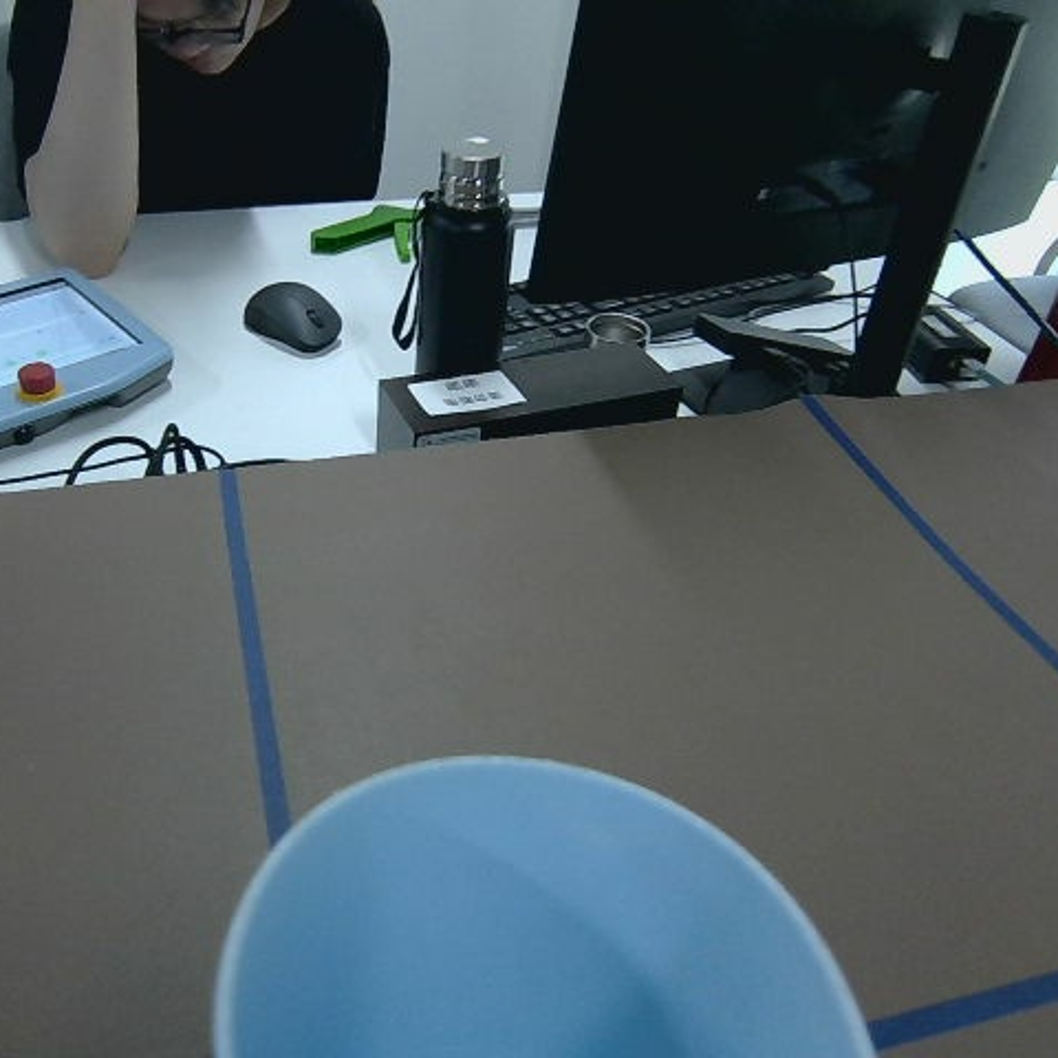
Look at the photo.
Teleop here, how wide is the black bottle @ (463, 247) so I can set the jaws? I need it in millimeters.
I'd estimate 61 mm.
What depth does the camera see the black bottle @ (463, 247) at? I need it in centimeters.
68.7 cm from the camera.
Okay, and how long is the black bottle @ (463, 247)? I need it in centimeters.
close to 15.8 cm
